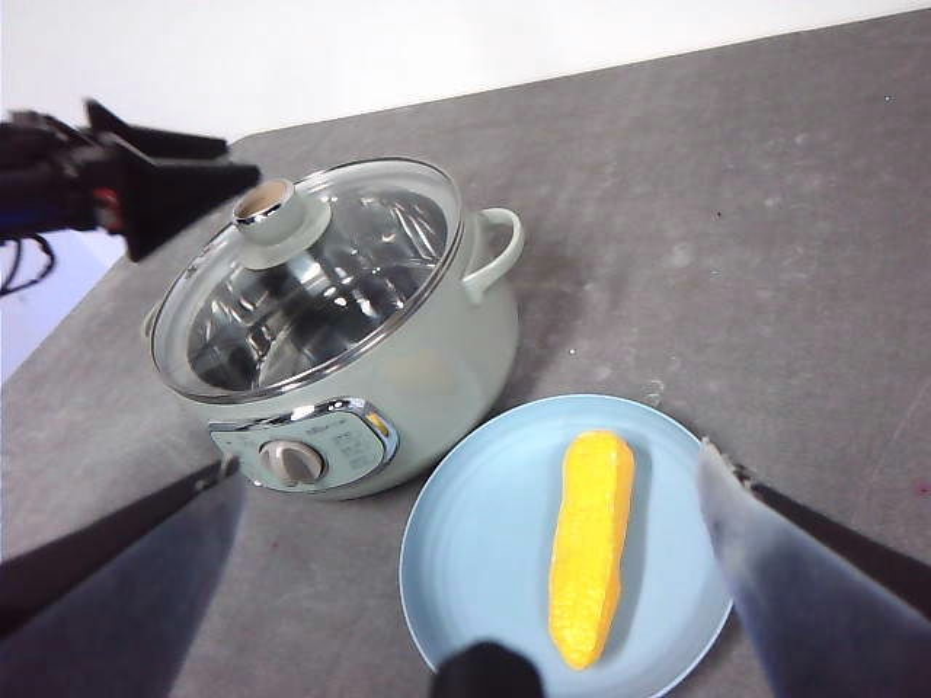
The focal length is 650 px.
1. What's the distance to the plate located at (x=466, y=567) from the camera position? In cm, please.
40.5 centimetres
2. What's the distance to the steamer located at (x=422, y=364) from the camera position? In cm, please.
40.0 centimetres
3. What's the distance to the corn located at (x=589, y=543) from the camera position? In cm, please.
35.2 centimetres
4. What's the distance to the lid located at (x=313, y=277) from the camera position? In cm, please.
52.7 centimetres
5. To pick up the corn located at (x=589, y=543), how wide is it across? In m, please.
0.037 metres
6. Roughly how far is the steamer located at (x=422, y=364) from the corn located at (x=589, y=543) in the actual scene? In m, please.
0.142 metres
